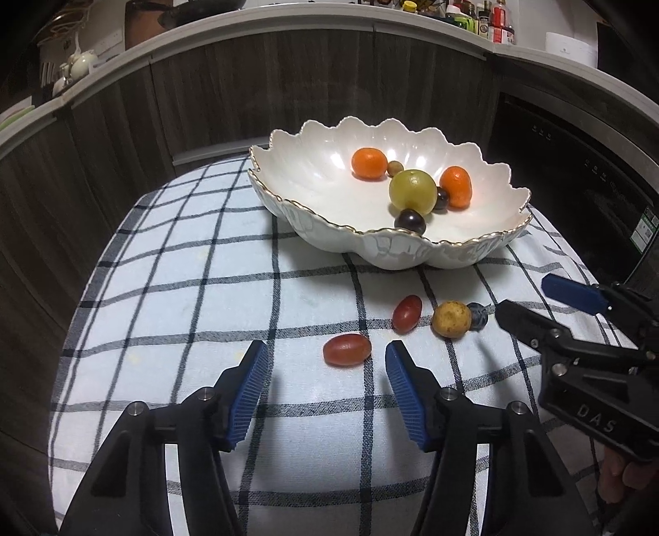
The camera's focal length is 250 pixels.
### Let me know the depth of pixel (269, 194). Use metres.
0.170 metres

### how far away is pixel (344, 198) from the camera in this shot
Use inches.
10.5 inches

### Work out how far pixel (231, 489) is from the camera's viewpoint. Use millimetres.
94 millimetres

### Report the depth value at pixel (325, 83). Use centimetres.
50.5 centimetres

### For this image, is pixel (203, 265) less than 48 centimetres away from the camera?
yes

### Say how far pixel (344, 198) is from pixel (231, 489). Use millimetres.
274 millimetres

